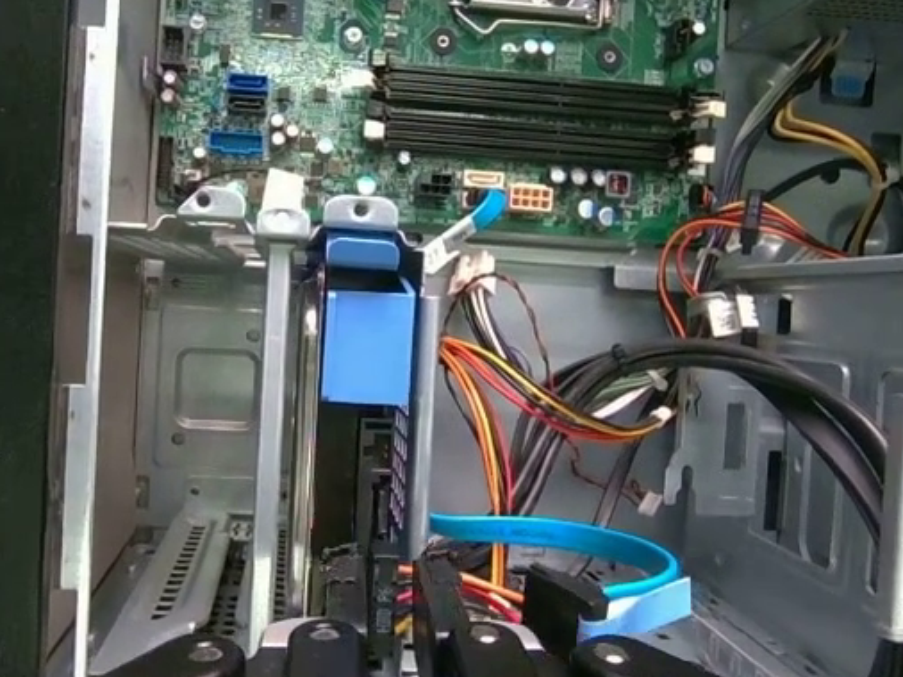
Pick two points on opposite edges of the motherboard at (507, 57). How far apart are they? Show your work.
Actual size ≈ 24.8 cm
Endpoints: (159, 54), (716, 59)
Size in the image = √((716 - 159)² + (59 - 54)²) = 557 px
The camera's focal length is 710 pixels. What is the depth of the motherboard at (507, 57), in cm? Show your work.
Depth = focal length · actual size / size in the image = 710 · 24.8 / 557 = 31.6 cm
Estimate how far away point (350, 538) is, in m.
0.172
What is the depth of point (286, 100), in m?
0.305
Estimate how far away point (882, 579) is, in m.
0.177
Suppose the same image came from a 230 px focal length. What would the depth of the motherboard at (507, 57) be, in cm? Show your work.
Depth = focal length · actual size / size in the image = 230 · 24.8 / 557 = 10.2 cm
